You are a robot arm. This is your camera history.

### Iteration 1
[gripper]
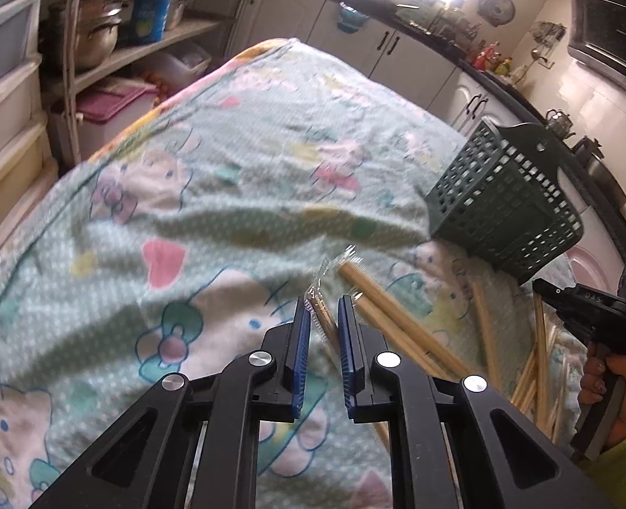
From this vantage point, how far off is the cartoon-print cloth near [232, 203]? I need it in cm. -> 19.1 cm.

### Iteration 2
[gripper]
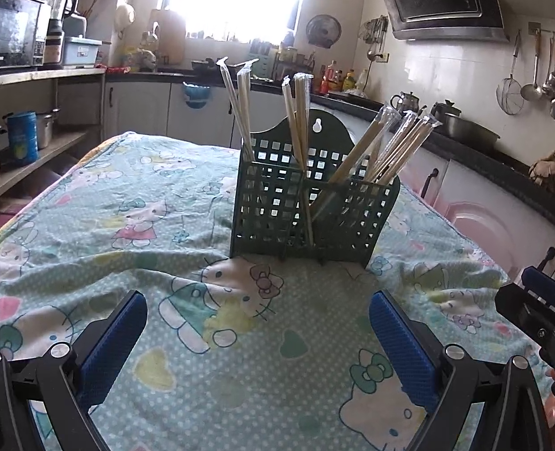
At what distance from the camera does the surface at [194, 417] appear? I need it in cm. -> 13.6 cm.
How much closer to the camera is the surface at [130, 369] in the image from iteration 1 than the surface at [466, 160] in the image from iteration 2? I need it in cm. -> 41.8 cm.
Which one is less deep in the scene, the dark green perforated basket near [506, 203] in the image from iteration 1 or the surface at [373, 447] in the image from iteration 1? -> The surface at [373, 447] in the image from iteration 1.
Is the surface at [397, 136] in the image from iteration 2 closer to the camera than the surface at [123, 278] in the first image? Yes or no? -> No.
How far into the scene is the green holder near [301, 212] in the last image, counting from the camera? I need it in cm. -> 29.0 cm.
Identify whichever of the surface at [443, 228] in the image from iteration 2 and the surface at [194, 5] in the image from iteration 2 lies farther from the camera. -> The surface at [194, 5] in the image from iteration 2.
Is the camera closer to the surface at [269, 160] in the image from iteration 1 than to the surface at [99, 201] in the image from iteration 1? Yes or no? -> No.
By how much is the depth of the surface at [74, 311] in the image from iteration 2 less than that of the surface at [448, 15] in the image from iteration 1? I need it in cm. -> 108.2 cm.
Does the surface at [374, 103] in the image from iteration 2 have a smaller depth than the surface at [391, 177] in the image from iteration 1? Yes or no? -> No.
